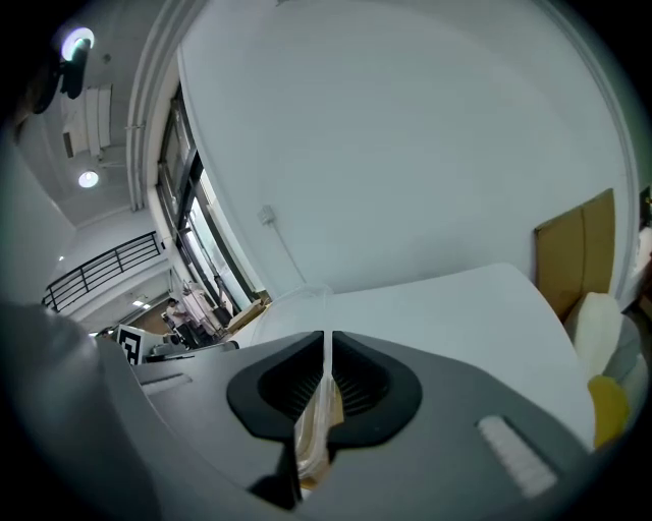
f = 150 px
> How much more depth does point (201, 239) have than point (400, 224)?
~65.2 inches
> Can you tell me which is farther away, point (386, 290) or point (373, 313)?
Point (386, 290)
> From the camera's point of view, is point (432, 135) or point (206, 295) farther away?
Point (206, 295)
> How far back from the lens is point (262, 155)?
~26.2 inches
